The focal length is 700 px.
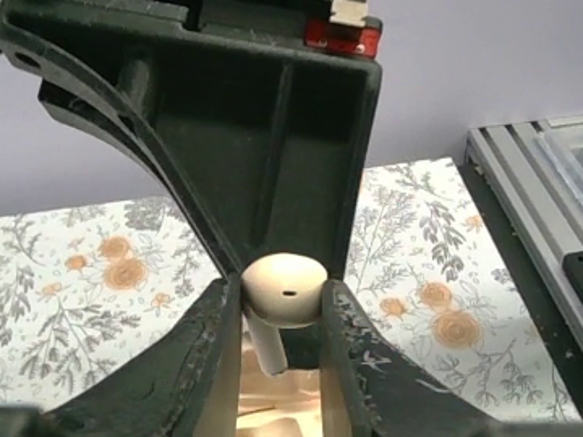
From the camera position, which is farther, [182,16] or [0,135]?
[0,135]

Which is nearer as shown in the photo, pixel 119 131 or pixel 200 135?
pixel 200 135

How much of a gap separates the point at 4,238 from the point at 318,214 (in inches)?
23.65

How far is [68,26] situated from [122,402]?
0.400ft

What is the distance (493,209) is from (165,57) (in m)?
0.581

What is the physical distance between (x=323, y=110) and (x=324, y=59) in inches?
0.58

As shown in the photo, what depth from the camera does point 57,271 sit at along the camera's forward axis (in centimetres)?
66.4

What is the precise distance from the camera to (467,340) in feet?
1.861

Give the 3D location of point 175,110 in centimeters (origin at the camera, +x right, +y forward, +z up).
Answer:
(-3.1, 18.5, 2.9)

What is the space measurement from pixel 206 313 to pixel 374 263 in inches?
20.80

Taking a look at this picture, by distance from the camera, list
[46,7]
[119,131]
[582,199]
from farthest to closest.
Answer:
[582,199] > [119,131] > [46,7]

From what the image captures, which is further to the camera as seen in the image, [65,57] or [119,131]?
[119,131]

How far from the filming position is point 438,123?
2.554 ft

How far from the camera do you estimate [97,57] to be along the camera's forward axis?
7.13 inches

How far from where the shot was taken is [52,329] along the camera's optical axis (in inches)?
23.94

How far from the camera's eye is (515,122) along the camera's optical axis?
2.590 feet

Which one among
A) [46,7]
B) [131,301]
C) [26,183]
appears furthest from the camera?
[26,183]

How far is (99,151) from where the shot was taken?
74.4 centimetres

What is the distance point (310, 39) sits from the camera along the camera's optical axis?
18.3cm

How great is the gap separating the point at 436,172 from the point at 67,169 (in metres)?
0.395

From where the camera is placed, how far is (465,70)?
2.423 ft

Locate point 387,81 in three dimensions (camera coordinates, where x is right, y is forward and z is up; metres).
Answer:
(0.102, 0.736, 0.145)

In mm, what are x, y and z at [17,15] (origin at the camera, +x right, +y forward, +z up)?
(-69, 173, 51)
